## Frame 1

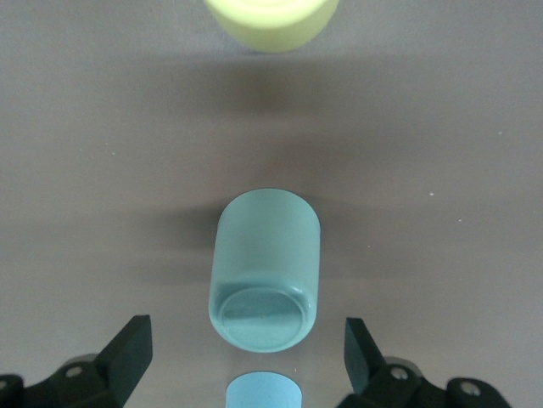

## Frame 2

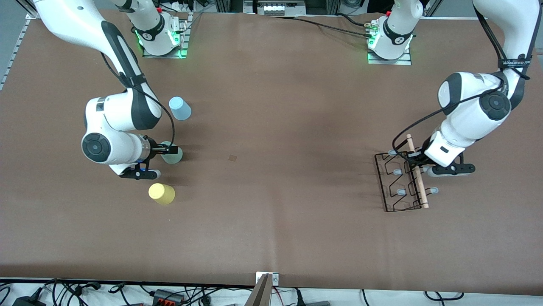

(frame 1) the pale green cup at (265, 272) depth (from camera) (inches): 6.3
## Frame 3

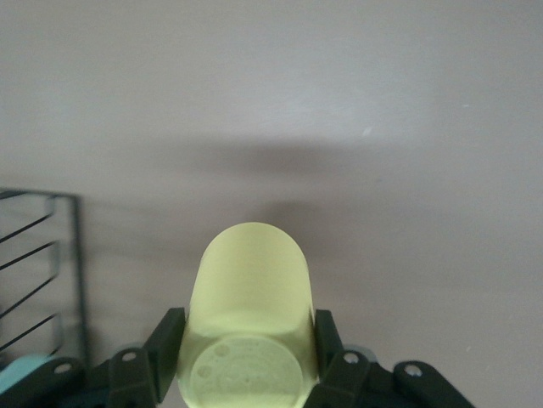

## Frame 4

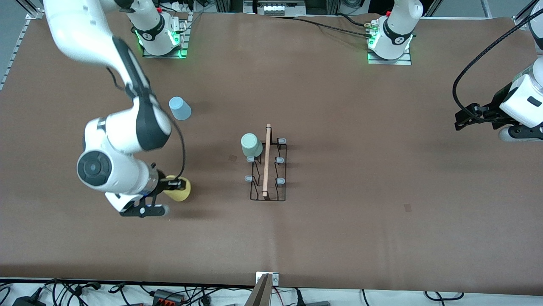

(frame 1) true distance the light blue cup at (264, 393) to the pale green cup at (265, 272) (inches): 7.7
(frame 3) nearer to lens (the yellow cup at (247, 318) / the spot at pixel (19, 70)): yellow cup at (247, 318)
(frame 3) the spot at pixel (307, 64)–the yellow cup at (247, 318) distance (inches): 9.9
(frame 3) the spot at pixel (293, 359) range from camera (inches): 4.9
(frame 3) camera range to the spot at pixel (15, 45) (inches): 12.6
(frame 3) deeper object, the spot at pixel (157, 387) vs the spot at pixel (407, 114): spot at pixel (407, 114)
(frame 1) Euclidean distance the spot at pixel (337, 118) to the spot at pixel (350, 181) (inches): 1.7
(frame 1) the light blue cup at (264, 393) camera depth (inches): 11.7
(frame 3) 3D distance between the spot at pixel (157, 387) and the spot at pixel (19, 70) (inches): 14.1
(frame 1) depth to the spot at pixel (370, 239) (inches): 9.6
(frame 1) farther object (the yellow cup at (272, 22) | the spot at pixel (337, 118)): spot at pixel (337, 118)
